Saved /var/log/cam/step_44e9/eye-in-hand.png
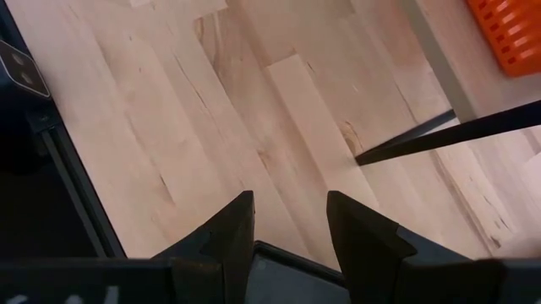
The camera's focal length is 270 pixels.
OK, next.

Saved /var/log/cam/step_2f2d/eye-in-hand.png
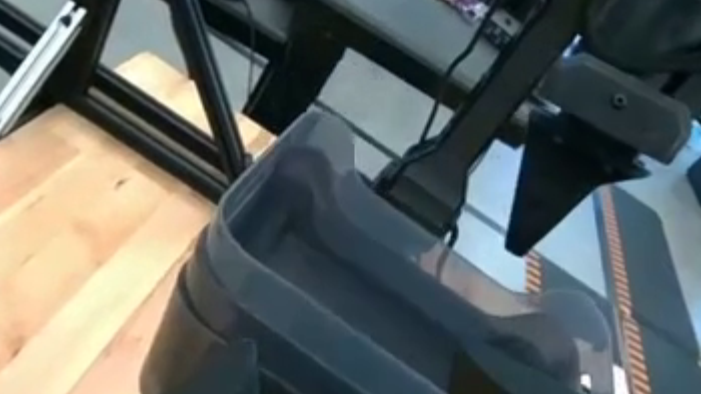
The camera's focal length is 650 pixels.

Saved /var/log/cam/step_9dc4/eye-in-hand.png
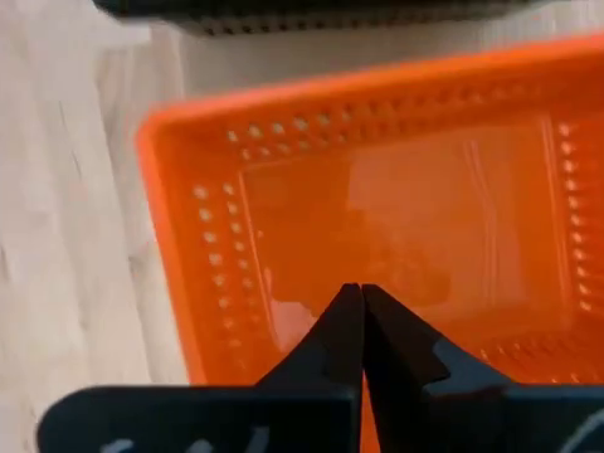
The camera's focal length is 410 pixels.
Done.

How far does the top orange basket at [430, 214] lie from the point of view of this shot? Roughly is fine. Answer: 30 cm
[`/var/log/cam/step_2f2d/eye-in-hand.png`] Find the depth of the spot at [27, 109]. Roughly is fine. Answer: 65 cm
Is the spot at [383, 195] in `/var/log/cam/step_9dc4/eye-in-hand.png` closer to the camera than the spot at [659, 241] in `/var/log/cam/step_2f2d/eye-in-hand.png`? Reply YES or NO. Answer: YES
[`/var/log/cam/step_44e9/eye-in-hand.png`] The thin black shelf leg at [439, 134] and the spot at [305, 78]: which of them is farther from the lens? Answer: the spot at [305, 78]
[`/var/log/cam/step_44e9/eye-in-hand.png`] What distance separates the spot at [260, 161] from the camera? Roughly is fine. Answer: 28 cm
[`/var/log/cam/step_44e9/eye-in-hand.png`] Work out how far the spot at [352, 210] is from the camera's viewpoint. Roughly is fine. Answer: 9 cm
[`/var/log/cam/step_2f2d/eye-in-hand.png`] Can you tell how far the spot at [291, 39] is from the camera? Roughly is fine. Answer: 99 cm
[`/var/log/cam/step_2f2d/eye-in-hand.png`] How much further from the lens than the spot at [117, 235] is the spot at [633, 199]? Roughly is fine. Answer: 408 cm
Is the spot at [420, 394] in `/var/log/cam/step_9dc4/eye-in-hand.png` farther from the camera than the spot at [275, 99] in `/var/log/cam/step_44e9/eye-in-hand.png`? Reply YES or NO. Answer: NO
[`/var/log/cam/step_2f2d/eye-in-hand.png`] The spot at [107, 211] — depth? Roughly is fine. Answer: 60 cm
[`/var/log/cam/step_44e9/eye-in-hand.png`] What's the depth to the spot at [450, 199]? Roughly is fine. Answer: 31 cm
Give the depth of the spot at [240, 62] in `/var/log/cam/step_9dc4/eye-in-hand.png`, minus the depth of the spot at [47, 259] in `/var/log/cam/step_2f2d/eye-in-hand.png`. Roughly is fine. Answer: -21 cm
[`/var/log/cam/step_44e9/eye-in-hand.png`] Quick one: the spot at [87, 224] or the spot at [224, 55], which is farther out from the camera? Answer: the spot at [224, 55]
